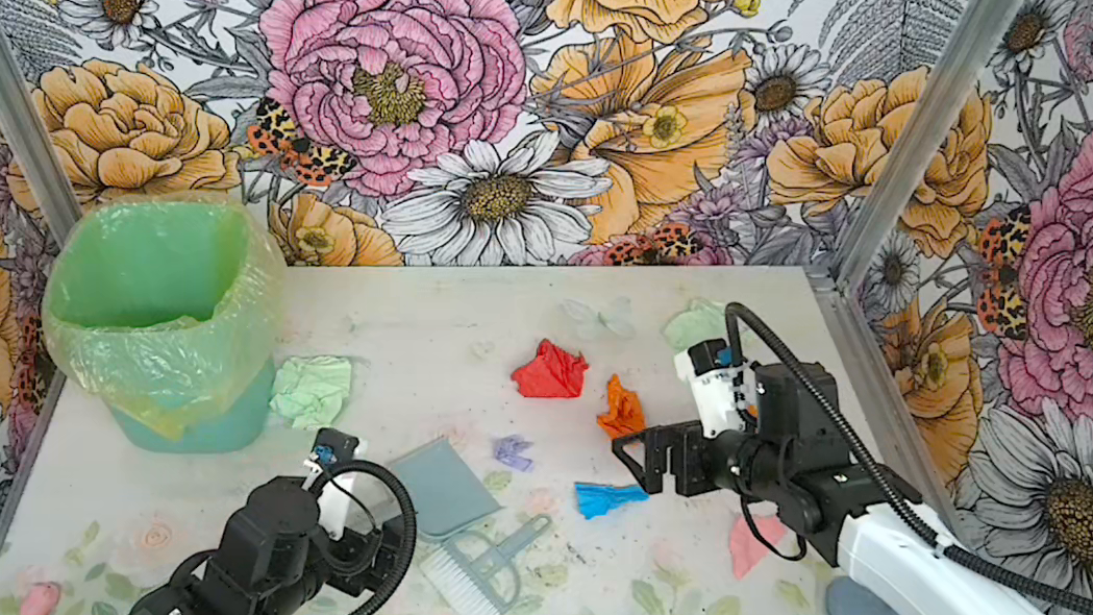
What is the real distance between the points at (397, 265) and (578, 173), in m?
0.320
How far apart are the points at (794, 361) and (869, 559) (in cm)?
15.3
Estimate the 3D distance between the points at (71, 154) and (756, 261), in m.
1.045
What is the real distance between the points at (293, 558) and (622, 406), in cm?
57.2
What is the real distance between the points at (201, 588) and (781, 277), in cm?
101.9
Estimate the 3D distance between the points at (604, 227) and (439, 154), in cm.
29.0
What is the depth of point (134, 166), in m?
1.112
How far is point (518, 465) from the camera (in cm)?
100.9
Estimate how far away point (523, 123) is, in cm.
106.6
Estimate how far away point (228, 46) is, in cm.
97.9
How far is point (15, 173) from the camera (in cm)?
104.6
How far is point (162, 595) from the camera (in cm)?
58.0
